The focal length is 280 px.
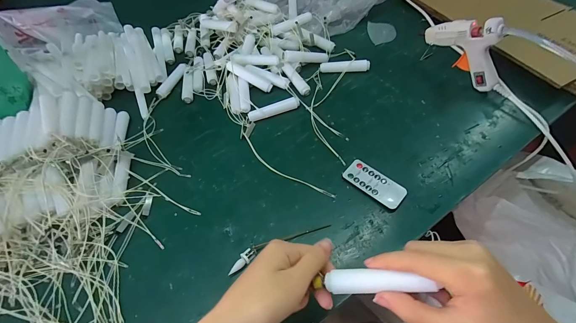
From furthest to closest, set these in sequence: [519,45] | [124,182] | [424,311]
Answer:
[519,45], [124,182], [424,311]

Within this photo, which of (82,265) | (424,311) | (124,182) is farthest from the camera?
(124,182)

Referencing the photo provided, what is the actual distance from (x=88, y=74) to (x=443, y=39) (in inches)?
24.38

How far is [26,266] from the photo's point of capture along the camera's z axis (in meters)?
0.347

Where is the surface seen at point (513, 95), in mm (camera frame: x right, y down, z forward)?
(368, -109, 453)

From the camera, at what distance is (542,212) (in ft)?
1.951

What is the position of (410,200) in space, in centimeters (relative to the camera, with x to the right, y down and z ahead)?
(16.3, 5.2, 36.8)

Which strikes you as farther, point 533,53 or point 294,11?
point 294,11

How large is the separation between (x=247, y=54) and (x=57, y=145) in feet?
1.132

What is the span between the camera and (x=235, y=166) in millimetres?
429

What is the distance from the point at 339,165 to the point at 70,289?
38.4cm

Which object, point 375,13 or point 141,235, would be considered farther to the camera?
point 375,13

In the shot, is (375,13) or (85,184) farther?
(375,13)

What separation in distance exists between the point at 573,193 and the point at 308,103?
707 millimetres

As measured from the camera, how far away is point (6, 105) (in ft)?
1.587

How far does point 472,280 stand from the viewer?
0.593 ft

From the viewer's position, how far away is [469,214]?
587 mm

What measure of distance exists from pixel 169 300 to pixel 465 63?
0.572m

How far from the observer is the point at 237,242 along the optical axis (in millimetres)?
363

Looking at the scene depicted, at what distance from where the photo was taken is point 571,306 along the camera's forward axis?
0.437 m

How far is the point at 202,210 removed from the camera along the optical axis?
1.291ft

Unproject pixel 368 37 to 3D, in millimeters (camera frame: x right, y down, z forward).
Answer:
(168, -260, 584)

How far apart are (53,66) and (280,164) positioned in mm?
459
